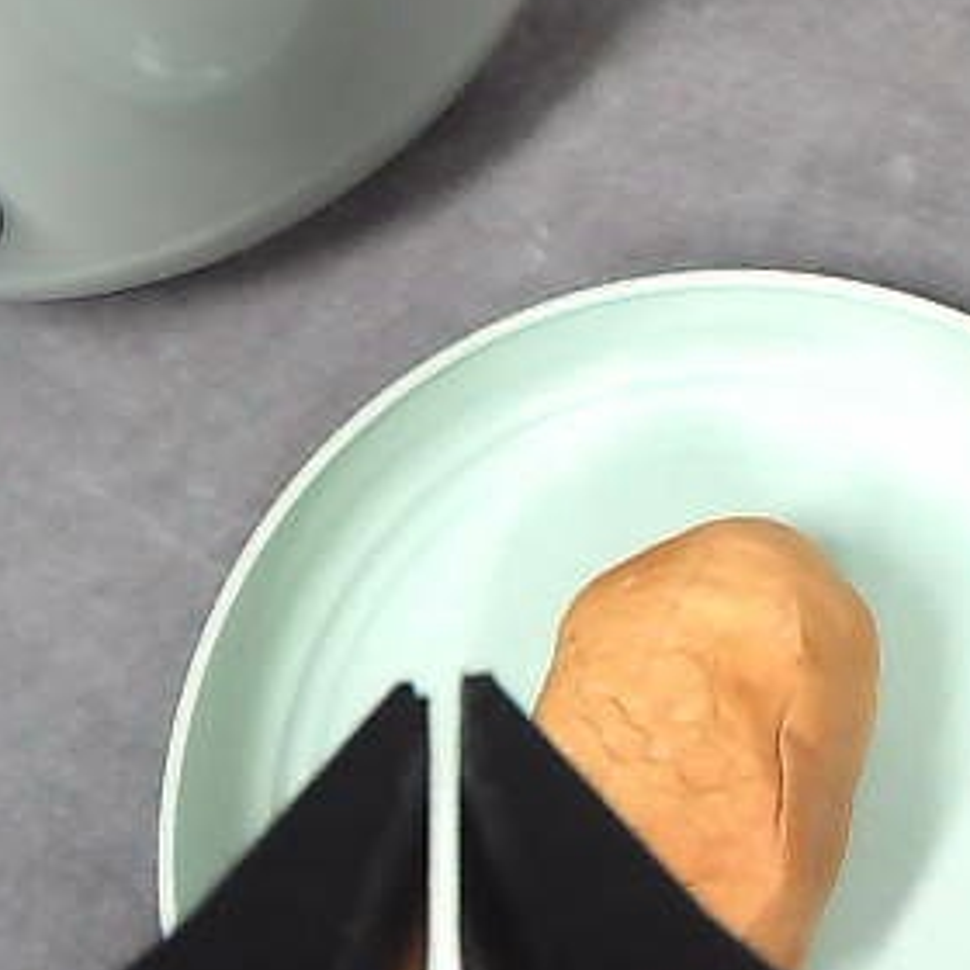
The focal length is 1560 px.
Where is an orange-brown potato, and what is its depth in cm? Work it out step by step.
Location: (711, 687)
Edges: (617, 568), (846, 823)
Size in the image = sqrt((846 - 617)^2 + (823 - 568)^2) = 343 px
Physical size ≈ 5.3 cm
Depth = focal length * physical size / size in the image = 1560 * 5.3 / 343 = 24.1 cm
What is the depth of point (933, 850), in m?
0.28
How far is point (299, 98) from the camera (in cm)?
30.7
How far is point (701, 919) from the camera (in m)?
0.09
